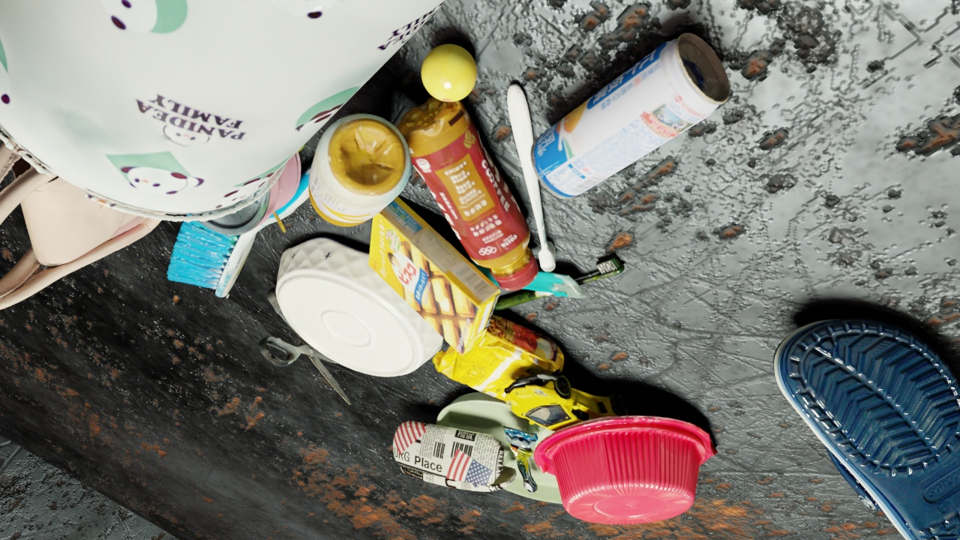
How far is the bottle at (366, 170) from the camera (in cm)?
56.1
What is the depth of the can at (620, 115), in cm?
46.3
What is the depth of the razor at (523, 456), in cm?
85.2
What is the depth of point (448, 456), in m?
0.843
